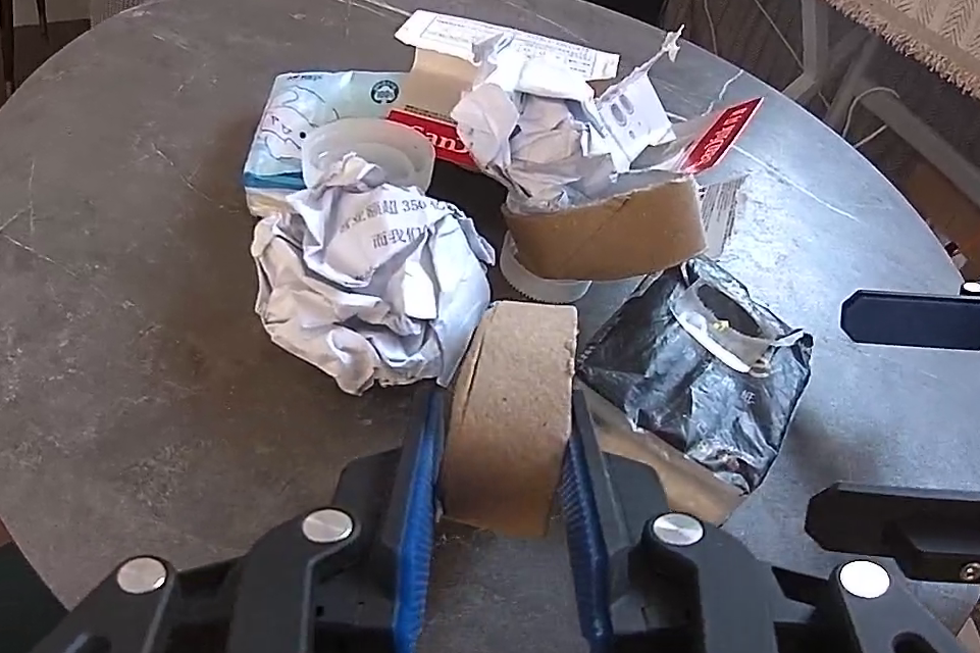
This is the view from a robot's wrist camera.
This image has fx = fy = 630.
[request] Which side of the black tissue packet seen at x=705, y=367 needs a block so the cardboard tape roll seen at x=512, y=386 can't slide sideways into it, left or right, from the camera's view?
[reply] Left
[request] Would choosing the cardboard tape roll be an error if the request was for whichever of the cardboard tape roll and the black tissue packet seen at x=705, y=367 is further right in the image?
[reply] Yes
